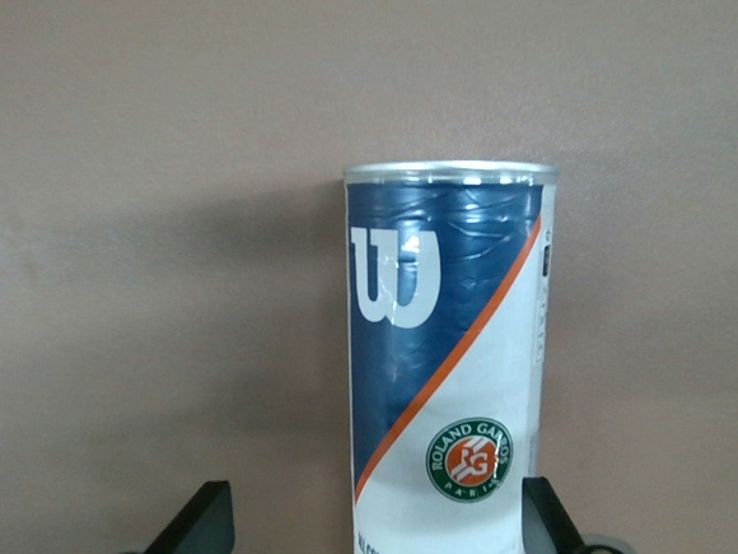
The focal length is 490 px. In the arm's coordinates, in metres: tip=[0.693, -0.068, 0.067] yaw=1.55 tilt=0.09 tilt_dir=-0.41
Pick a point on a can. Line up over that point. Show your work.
Can: at (445, 382)
Spot straight below the gripper: (378, 481)
Offset right in the picture ≈ 0.023 m
Offset up in the picture ≈ 0.037 m
Picture right, in the arm's axes = (cos(yaw), sin(yaw)) = (cos(1.55), sin(1.55)) = (0.021, 1.000)
Picture up, in the arm's axes = (-sin(yaw), cos(yaw)) = (-1.000, 0.021)
Move = offset right × picture right + offset up × picture up = 0.023 × (0.021, 1.000) + 0.037 × (-1.000, 0.021) = (-0.037, 0.024) m
Goal = tip + move = (0.693, -0.068) + (-0.037, 0.024) = (0.656, -0.044) m
Length of the move = √((-0.037)² + 0.024²) = 0.044 m
Lined up before the move (within 0.02 m)? 0.044 ≥ 0.02, so no
